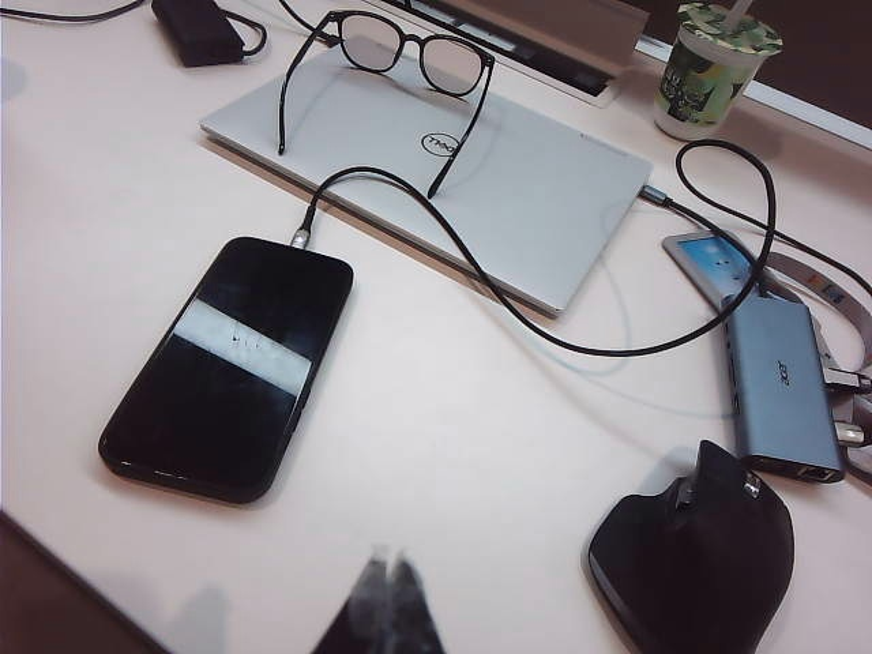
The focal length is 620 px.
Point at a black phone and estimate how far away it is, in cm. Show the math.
Pixel: (225, 365)
Edges: (162, 339), (306, 400)
Apparent size = sqrt((306 - 162)^2 + (400 - 339)^2) = 156 px
Actual size: about 8.4 cm
Distance = focal length * actual size / apparent size = 620 * 8.4 / 156 = 33.4 cm
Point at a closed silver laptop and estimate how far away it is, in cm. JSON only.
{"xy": [436, 164], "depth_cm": 46.9}
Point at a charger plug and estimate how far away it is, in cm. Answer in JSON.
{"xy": [300, 239], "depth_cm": 39.6}
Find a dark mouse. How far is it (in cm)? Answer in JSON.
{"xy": [695, 559], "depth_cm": 26.3}
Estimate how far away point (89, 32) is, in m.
0.529
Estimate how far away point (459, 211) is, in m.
0.436
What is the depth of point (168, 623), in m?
0.251
